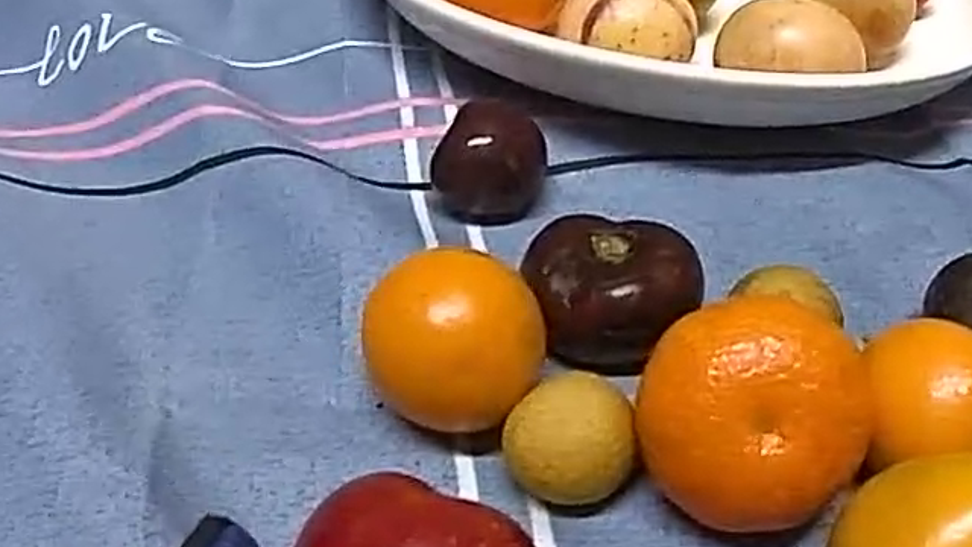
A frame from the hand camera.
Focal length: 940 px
If the robot grabbed the big orange at (754,412) when it meant to grab the small tan fruit at (570,438), did it err to the right or left?
=> Right.
Would it be incorrect to say the lone dark plum at (488,160) sits farther from the lens than the big orange at (754,412)?
=> No.
To get the big orange at (754,412) sharp after focusing on the lone dark plum at (488,160), would the focus have to move farther out?
=> No.
If the small tan fruit at (570,438)'s image x-coordinate (increasing rightward) were mistakenly reported using the big orange at (754,412)'s, would the value be too small or too large?
=> Too large.
Pulling a blind down over this picture from the top, which disappears first: the small tan fruit at (570,438) or the lone dark plum at (488,160)?
=> The lone dark plum.
